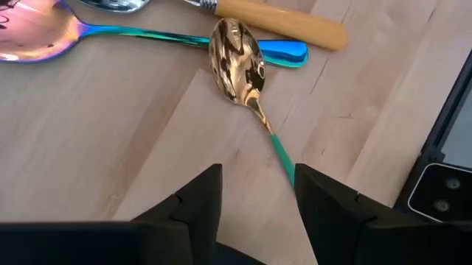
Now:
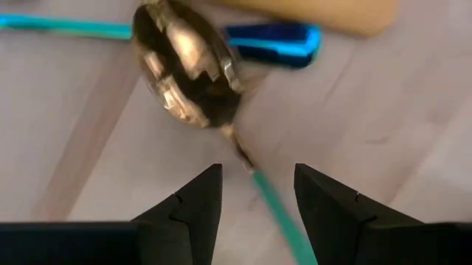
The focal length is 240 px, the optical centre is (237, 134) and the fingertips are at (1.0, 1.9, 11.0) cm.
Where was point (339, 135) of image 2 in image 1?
[321, 112]
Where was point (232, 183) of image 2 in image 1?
[256, 145]
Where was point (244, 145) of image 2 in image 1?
[265, 117]
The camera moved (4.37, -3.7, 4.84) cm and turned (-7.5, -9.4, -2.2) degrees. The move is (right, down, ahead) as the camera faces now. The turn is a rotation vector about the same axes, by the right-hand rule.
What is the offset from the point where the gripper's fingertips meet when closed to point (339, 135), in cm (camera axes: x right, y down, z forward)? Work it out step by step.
Match in image 1: (321, 112)
Lens distortion: small
Without the rotation = (321, 112) rotated by (7.5, 9.4, 2.2) degrees = (372, 81)
Parallax in y = 81 − 135 = -54 px
Pixels from centre = 81 − 134 = -53 px
Depth = (focal length × move down − pixels from centre × move ahead) ÷ parallax = (240 × (-3.7) − (-53) × 4.84) ÷ (-54) = (-888 − (-256.52)) ÷ (-54) = -631.48 ÷ (-54) = 11.7 cm
Right of the camera = (x − centre x) × depth ÷ focal length = (339 − 237) × 11.7 ÷ 240 = 5.0 cm
Down from the camera = (y − centre y) × depth ÷ focal length = (135 − 134) × 11.7 ÷ 240 = 0.0 cm
Offset = (right, down, depth) − fingertips = (5.0, 0.0, 11.7) − (1.0, 1.9, 11.0) = (4.0, -1.9, 0.7) cm
Between the fingers? maybe
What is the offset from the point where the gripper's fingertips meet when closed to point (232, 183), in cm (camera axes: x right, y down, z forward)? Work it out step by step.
Match in image 1: (256, 145)
Lens distortion: small
Without the rotation = (256, 145) rotated by (7.5, 9.4, 2.2) degrees = (297, 115)
Parallax in y = 115 − 183 = -68 px
Pixels from centre = 115 − 134 = -19 px
Depth = (focal length × move down − pixels from centre × move ahead) ÷ parallax = (240 × (-3.7) − (-19) × 4.84) ÷ (-68) = (-888 − (-91.96)) ÷ (-68) = -796.04 ÷ (-68) = 11.7 cm
Right of the camera = (x − centre x) × depth ÷ focal length = (232 − 237) × 11.7 ÷ 240 = -0.2 cm
Down from the camera = (y − centre y) × depth ÷ focal length = (183 − 134) × 11.7 ÷ 240 = 2.4 cm
Offset = (right, down, depth) − fingertips = (-0.2, 2.4, 11.7) − (1.0, 1.9, 11.0) = (-1.2, 0.5, 0.7) cm
Between the fingers? maybe
